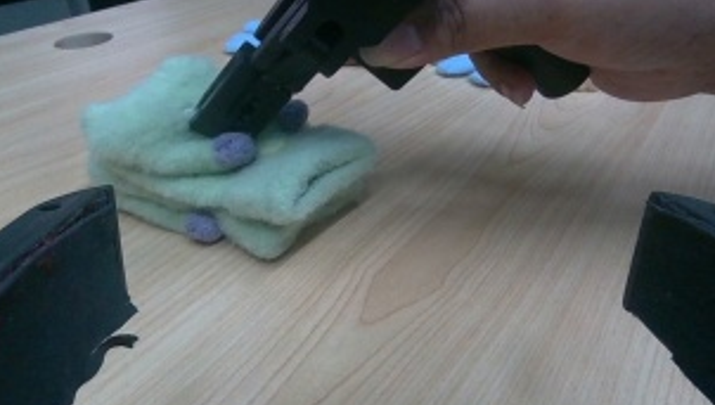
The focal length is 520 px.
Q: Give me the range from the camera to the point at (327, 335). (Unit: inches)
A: The camera is 6.7 in from the point at (327, 335).
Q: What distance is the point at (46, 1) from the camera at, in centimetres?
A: Estimated at 153.5 cm.
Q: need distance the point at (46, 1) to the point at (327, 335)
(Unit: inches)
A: approx 71.1 in
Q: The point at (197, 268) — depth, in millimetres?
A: 196 mm or so.
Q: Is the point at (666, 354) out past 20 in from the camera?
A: No
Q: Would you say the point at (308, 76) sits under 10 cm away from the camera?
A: No
